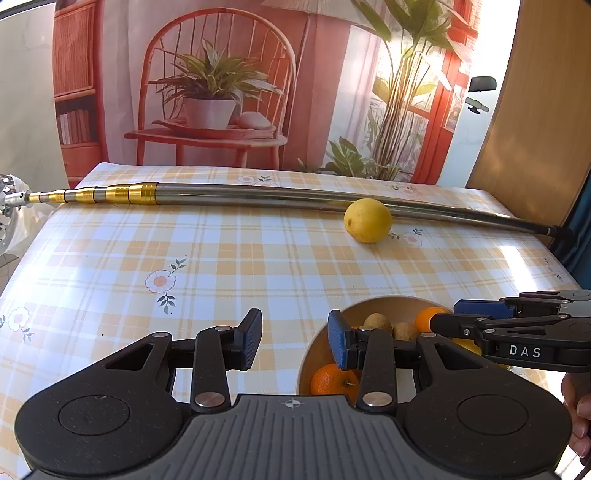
<question>what is the distance from camera to the yellow lemon @ (x=367, y=220) minus the distance to the beige bowl @ (x=317, y=352)
(1) 32 millimeters
(2) 82 millimeters
(3) 131 millimeters
(4) 51 millimeters</question>
<answer>(3) 131 millimeters</answer>
<question>what is the distance from camera to the printed backdrop @ (x=223, y=86) minus the distance to pixel (x=193, y=227)
(1) 516 millimeters
(2) 323 millimeters</question>
<answer>(2) 323 millimeters</answer>
<question>what is the distance from camera to the telescopic steel pole @ (x=260, y=194) minus the distance to pixel (x=396, y=321)
(1) 184 millimeters
(2) 262 millimeters
(3) 129 millimeters
(4) 90 millimeters</question>
<answer>(3) 129 millimeters</answer>
<question>what is the distance from camera to pixel (x=70, y=240) minus the distance to pixel (x=517, y=314)
(1) 55 millimeters
(2) 90 millimeters
(3) 145 millimeters</question>
<answer>(2) 90 millimeters</answer>
